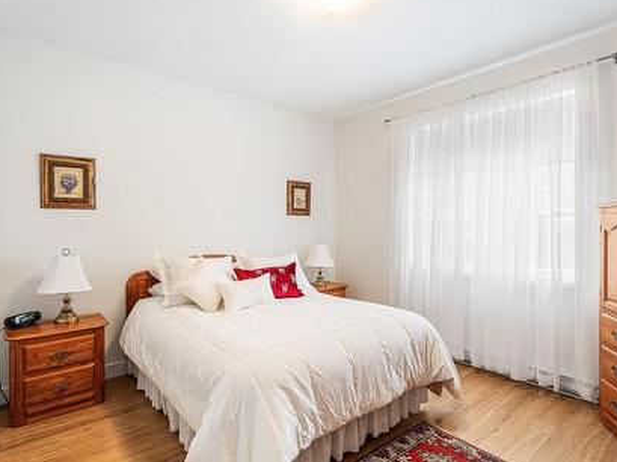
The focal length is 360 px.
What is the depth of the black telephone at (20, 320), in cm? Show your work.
Edge pixels: (3, 324), (41, 316)
Real size parallel to the image plane ≈ 26.5 cm
Size in the image = √((41 − 3)² + (324 − 316)²) = 39 px
Distance from the camera = focal length × real size / size in the image = 360 × 26.5 / 39 = 244.6 cm
